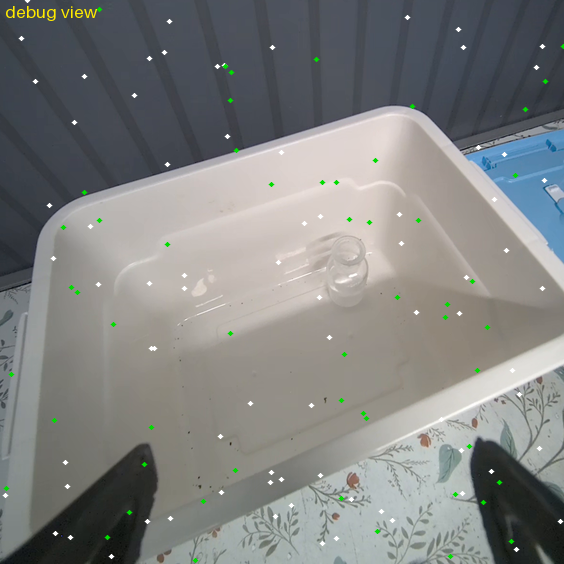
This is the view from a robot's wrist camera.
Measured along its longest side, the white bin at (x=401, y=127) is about 33 centimetres.
